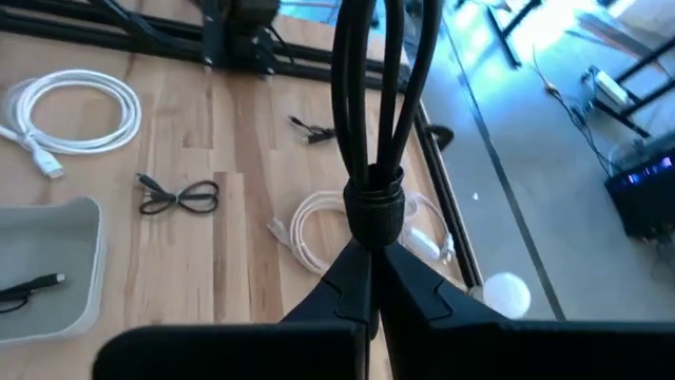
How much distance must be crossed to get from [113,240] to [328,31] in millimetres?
609

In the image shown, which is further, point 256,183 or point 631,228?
point 631,228

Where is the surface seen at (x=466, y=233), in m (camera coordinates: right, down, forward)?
(0.226, 0.079, 0.630)

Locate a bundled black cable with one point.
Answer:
(371,201)

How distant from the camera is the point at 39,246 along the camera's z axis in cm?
38.9

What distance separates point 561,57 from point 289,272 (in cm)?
395.5

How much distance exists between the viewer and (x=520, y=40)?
127.28 inches

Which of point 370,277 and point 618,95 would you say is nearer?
point 370,277

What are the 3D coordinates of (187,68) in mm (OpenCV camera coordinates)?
(-273, -214, 593)

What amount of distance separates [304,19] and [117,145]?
1.628 ft

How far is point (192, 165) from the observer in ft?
1.68

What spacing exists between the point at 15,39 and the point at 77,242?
13.53 inches

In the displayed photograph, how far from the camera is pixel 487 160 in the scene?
2.22m

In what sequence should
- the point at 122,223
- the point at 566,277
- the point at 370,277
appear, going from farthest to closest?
1. the point at 566,277
2. the point at 122,223
3. the point at 370,277

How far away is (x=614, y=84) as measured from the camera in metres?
3.09

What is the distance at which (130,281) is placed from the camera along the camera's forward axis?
41.2cm

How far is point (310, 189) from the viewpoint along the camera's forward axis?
1.873 feet

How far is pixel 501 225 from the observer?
1.98 metres
